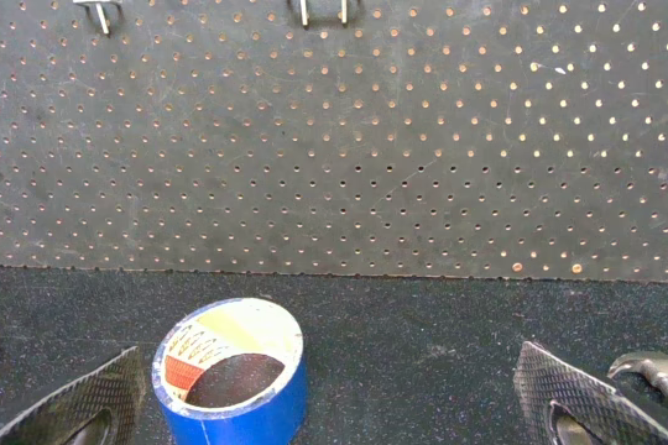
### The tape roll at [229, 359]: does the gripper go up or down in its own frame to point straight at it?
Shift down.

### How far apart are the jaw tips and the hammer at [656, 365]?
Approximately 27.2 centimeters.

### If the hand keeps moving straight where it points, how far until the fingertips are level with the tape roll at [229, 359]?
14.2 centimeters from the fingertips.

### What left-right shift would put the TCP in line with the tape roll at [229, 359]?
7.8 centimeters left, more or less.

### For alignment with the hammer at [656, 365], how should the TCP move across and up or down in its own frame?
Go 20.9 centimeters right and 12.9 centimeters down.

